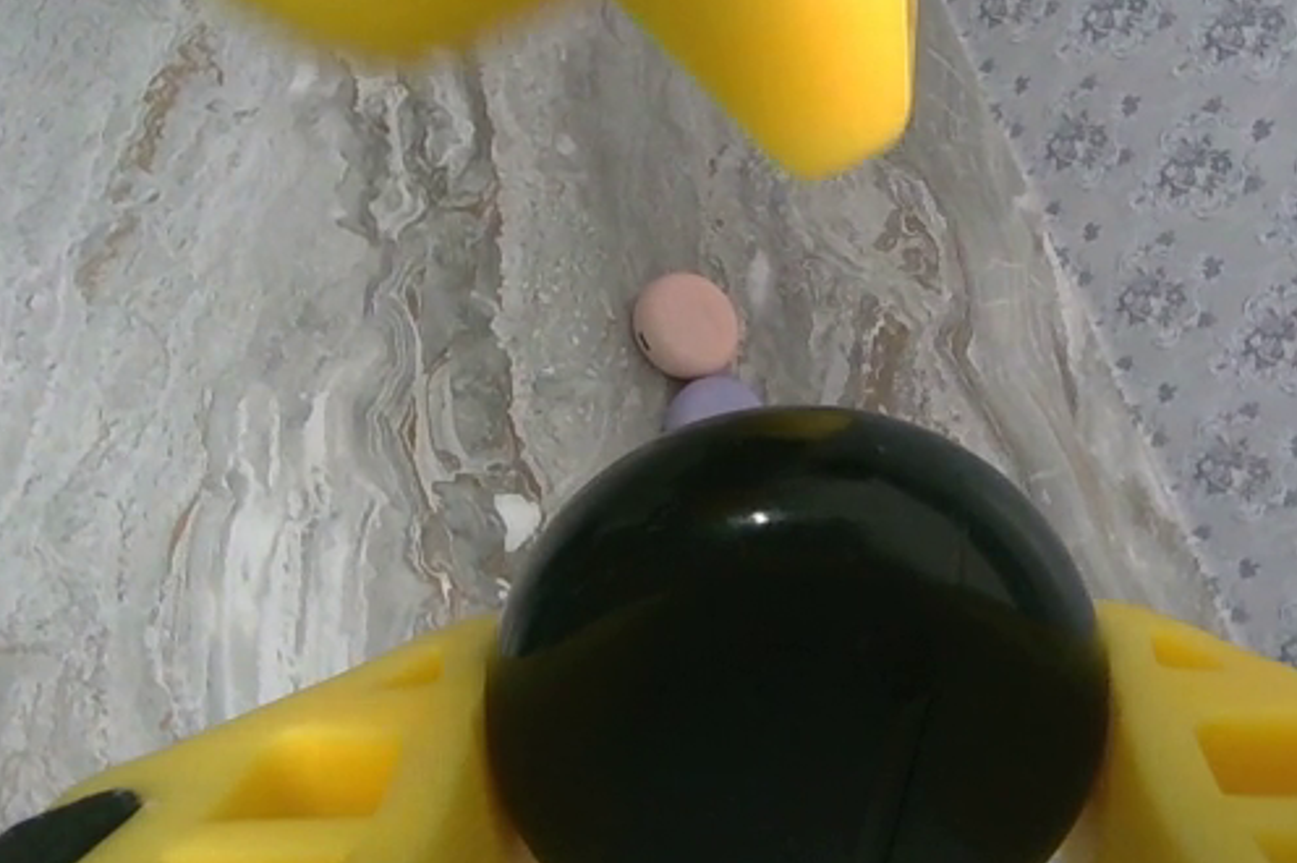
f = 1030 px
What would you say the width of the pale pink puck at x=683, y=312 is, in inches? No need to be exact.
2 inches
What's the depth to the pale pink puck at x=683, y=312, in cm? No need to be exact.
45 centimeters
